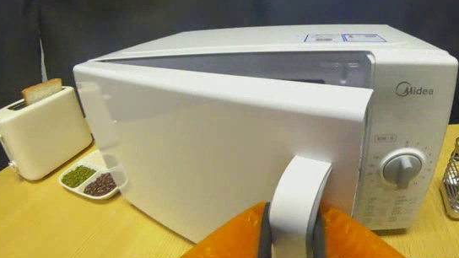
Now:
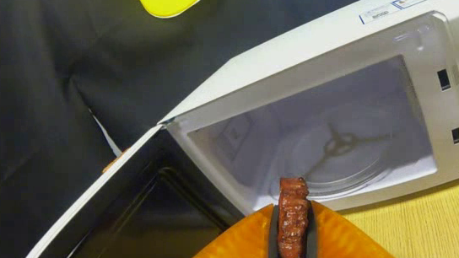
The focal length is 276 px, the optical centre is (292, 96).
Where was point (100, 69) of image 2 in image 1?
[65, 1]
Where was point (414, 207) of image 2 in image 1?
hidden
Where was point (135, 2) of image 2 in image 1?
out of view
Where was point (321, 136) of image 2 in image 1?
hidden
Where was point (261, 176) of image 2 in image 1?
hidden
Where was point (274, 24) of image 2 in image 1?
[236, 17]
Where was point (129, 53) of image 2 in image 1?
out of view
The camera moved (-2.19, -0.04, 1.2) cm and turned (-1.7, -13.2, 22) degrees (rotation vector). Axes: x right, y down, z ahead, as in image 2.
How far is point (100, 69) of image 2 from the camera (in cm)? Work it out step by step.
In image 1: (65, 1)
Lens distortion: too large to triangulate
Depth by eye ≈ 76.7 cm
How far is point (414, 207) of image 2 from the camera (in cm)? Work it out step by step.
In image 1: hidden, so can't triangulate
Depth by eye ≈ 28.6 cm
